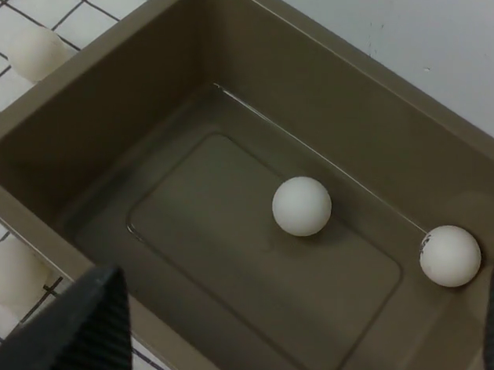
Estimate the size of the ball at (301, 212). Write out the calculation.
Real span ≈ 4.1 cm
Endpoints: (301, 176), (301, 236)
Span in the image = 236 - 176 = 60 px
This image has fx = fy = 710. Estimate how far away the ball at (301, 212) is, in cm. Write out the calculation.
Distance = focal length * real span / span in the image = 710 * 4.1 / 60 = 48.5 cm
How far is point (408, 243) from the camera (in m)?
0.506
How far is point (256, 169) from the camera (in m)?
0.524
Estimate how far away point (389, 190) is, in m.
0.516
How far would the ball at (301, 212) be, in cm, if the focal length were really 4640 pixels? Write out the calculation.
Distance = focal length * real span / span in the image = 4640 * 4.1 / 60 = 317.1 cm
